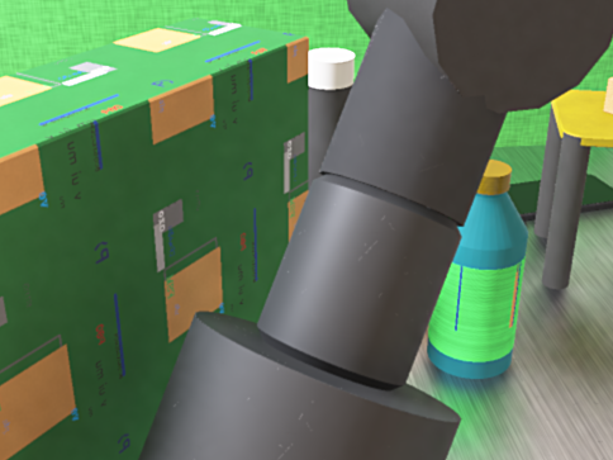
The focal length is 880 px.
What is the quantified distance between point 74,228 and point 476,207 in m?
0.374

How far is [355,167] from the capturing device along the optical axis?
247mm

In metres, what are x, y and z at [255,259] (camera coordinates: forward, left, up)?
(0.350, 0.021, -0.012)

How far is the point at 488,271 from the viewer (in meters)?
0.589

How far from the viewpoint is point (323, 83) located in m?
0.534

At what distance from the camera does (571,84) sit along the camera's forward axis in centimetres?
25.4

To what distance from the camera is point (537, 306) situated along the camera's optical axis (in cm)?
71.7

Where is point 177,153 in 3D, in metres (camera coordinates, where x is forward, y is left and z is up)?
(0.292, 0.043, 0.025)

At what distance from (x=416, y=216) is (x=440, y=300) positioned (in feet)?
1.266

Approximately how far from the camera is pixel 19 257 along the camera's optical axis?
24.5 cm

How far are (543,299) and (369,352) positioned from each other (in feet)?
1.694

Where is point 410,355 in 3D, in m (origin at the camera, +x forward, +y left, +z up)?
(0.252, -0.030, -0.036)

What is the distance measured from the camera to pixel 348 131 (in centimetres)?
25.3

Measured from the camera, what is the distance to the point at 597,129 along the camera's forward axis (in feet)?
2.263

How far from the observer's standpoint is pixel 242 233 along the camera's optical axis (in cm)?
33.8

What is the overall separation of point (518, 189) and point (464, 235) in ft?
1.099
